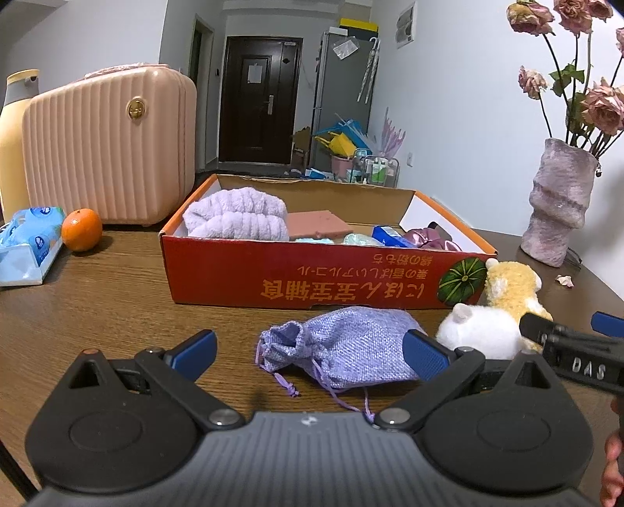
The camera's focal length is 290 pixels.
Q: Estimate the distance that separates the red box located at (312, 281) and point (184, 62). I need it in centimetres. Round it.
A: About 331 cm, straight-line.
Q: At which pixel can you see a desk, and how far away, in centimetres?
A: (117, 312), 23 cm
